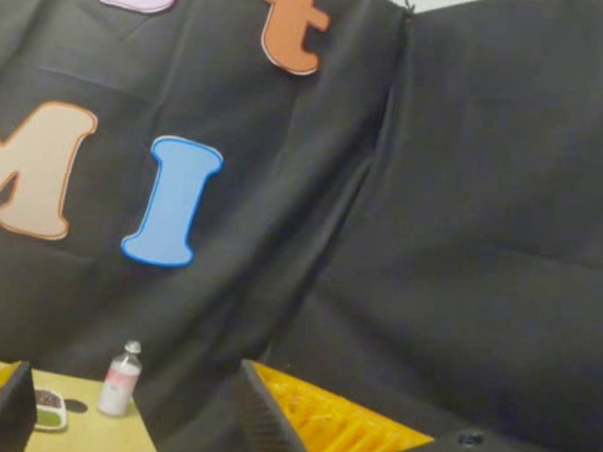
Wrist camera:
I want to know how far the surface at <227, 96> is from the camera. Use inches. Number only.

33.7

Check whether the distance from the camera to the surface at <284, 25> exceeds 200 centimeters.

no

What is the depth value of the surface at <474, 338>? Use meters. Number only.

0.689

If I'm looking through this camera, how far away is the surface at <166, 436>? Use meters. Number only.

0.921

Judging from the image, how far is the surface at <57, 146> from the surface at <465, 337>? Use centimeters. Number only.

86.9

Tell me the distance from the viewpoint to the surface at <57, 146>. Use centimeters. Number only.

67.4

